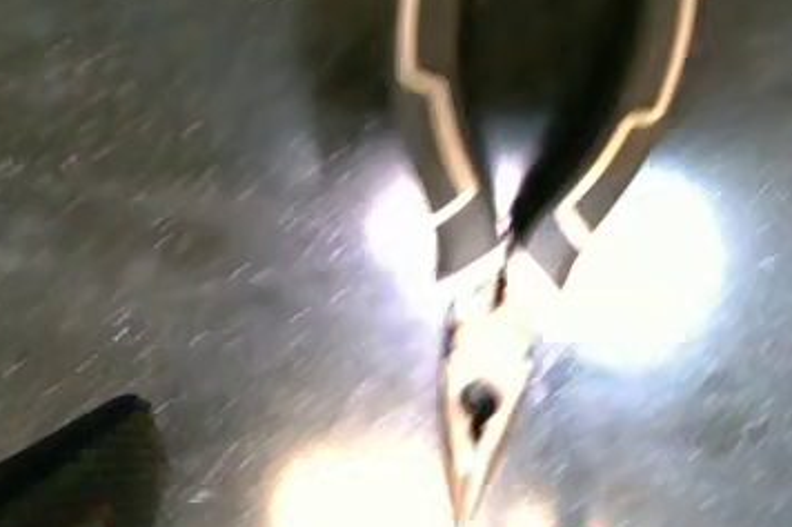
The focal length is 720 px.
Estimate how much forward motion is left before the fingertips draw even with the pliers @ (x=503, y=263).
59 mm or so.
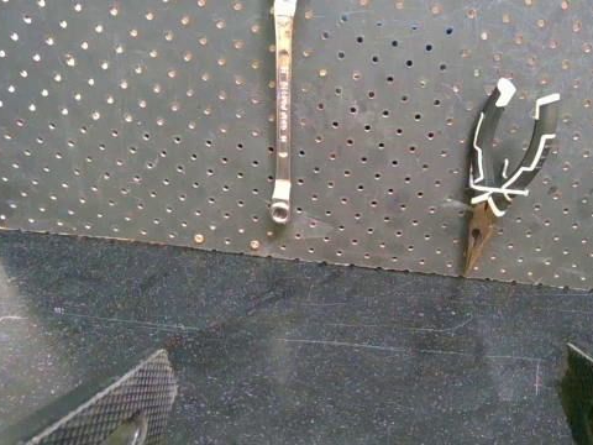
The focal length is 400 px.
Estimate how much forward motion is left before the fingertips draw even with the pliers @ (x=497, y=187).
233 mm or so.
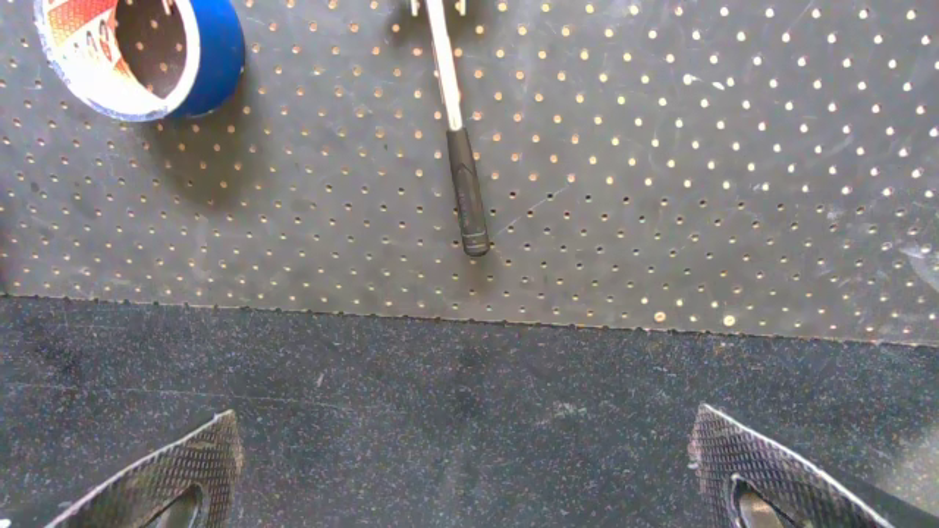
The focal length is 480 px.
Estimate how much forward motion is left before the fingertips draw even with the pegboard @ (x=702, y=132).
231 mm or so.
